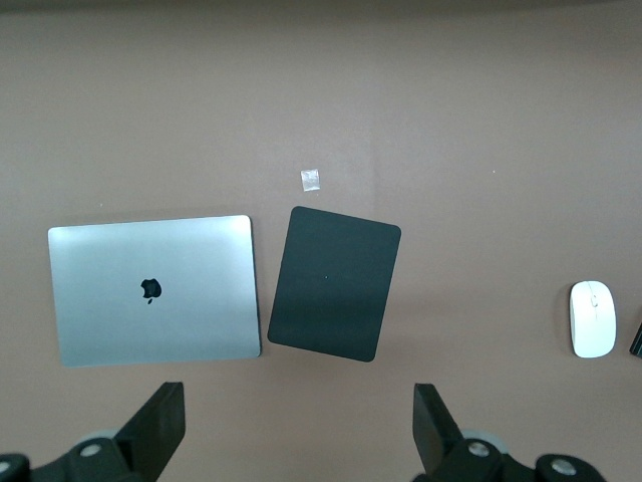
### Is the spot at (x=508, y=153) less than 1 meter from the camera?
Yes

### If you stretched a string from the spot at (x=207, y=314) straight to the spot at (x=344, y=51), how long would it be (m)? A rough figure will do. Leave out the unit.
0.43

### Could you estimate how far the spot at (x=446, y=87) is from the camera (m)? A rough figure will do. Leave out the unit.
0.55

### How far does the camera sit from the spot at (x=207, y=314) (m)? A rough figure will do. Leave out the unit.
0.57

### What's the distance to the spot at (x=409, y=54) from the camera position (m)? A rough figure will do. Leave out the unit.
0.55

### If I drew a straight line from the spot at (x=71, y=326) to the spot at (x=446, y=87), how long would it be (m)? A rough figure will do. Leave out the unit.
0.65

